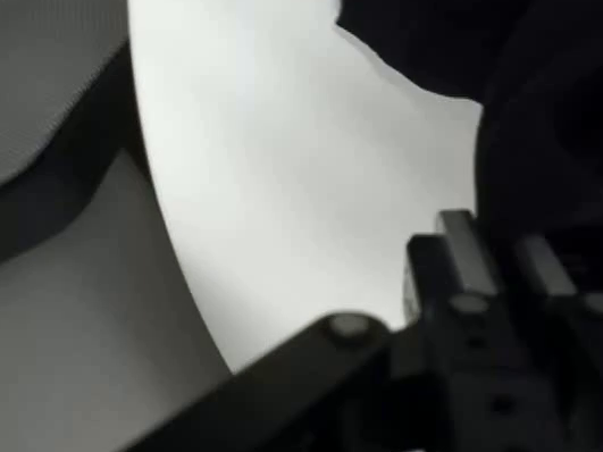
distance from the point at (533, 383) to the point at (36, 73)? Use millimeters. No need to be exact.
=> 420 mm.
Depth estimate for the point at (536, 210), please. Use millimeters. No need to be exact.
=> 158 mm.
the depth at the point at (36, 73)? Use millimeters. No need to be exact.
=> 469 mm.
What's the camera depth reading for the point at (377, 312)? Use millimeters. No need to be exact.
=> 469 mm.
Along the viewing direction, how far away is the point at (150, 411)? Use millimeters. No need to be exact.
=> 481 mm.
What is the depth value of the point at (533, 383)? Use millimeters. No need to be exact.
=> 104 mm.
